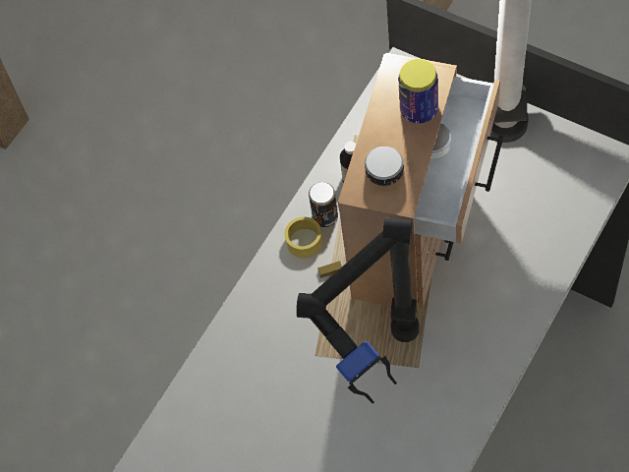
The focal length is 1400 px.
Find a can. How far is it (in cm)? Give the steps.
Location: (383, 165)
Endpoints: (365, 166), (403, 166)
Size in pixels = 403 - 365 = 38 px
Physical size ≈ 8.3 cm
Distance from the camera = focal length * physical size / size in pixels = 1400 * 8.3 / 38 = 305.8 cm
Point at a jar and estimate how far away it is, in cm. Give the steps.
Location: (418, 90)
Endpoints: (418, 59), (418, 122)
Size in pixels = 122 - 59 = 63 px
Physical size ≈ 14.6 cm
Distance from the camera = focal length * physical size / size in pixels = 1400 * 14.6 / 63 = 324.4 cm
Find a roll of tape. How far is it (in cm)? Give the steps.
Location: (300, 225)
Endpoints: (300, 217), (306, 257)
Size in pixels = sqrt((306 - 300)^2 + (257 - 217)^2) = 40 px
Physical size ≈ 10.4 cm
Distance from the camera = focal length * physical size / size in pixels = 1400 * 10.4 / 40 = 364.0 cm
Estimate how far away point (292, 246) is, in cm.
348.8
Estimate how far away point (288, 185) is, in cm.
469.6
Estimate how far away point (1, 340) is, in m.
4.506
